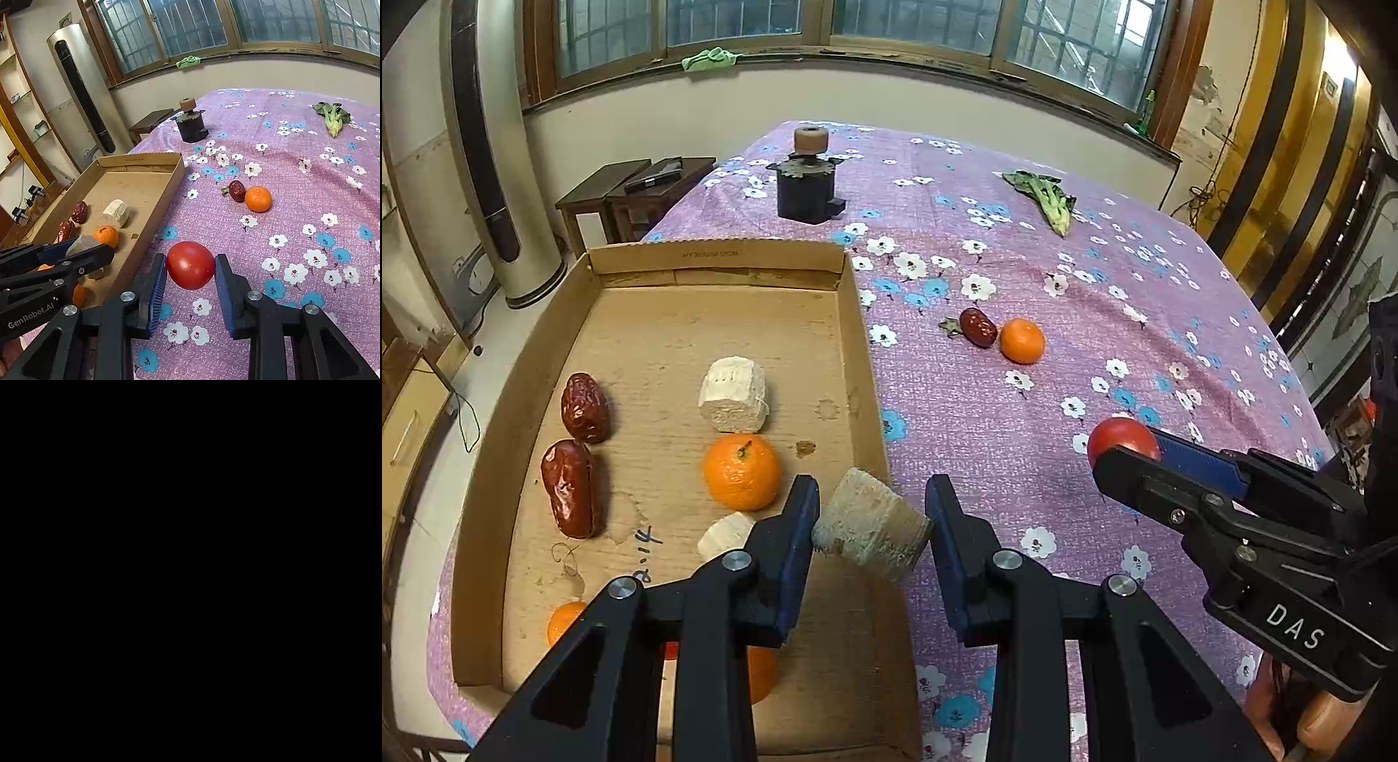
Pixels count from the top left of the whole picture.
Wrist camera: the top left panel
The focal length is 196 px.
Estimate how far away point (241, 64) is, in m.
1.011
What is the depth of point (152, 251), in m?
0.235
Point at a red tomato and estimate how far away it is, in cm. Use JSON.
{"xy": [190, 264], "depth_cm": 10.9}
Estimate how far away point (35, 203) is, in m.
1.457
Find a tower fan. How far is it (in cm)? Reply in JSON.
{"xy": [82, 88], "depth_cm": 133.7}
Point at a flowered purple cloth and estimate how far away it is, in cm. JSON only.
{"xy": [343, 231], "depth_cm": 17.4}
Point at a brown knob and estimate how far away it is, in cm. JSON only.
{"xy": [188, 104], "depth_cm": 36.2}
